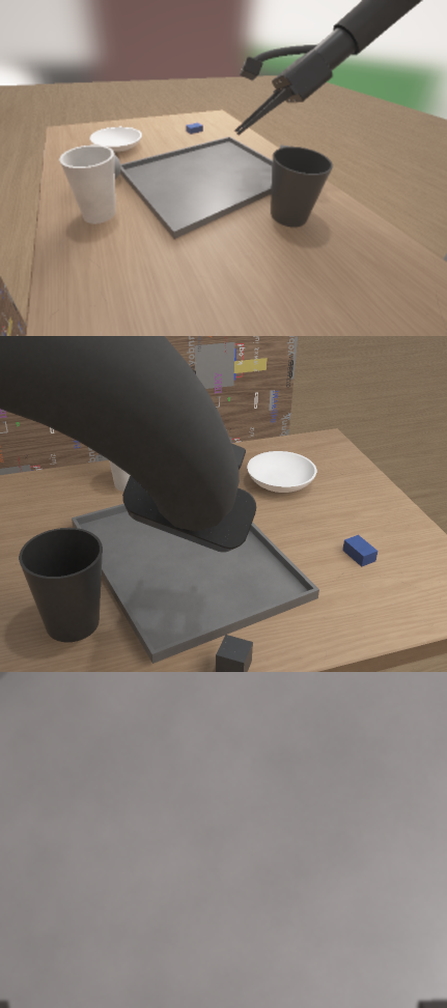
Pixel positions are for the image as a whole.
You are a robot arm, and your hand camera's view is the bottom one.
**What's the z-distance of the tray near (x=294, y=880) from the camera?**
19.4 centimetres.

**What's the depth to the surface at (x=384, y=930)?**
18.2 centimetres.

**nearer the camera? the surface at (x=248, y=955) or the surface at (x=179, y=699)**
The surface at (x=248, y=955).

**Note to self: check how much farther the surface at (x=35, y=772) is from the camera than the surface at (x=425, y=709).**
3.3 centimetres.

